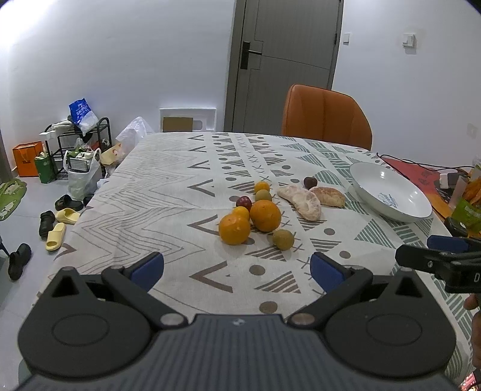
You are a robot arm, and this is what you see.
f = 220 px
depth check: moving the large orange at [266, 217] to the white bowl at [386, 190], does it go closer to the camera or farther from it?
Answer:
Farther
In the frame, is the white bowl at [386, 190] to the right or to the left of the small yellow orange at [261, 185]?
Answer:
Right
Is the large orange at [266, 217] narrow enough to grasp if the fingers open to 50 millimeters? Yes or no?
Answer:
Yes
